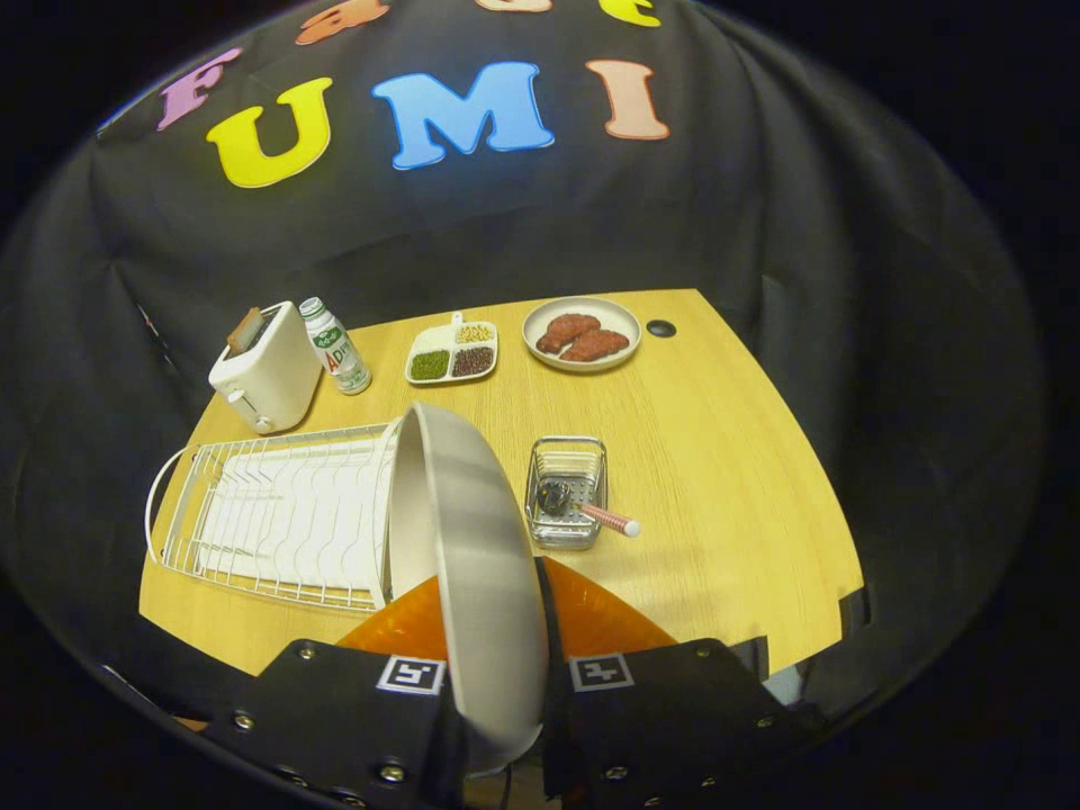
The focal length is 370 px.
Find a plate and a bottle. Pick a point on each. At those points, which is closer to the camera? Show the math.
Plate: at (613, 316), depth ≈ 63.4 cm
Bottle: at (333, 344), depth ≈ 51.7 cm
Compare the depths: 51.7 < 63.4
Closer: bottle
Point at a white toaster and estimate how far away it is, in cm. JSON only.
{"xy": [262, 378], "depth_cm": 47.2}
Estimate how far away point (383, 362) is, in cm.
65.7
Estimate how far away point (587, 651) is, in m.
0.073
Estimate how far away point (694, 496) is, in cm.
39.8
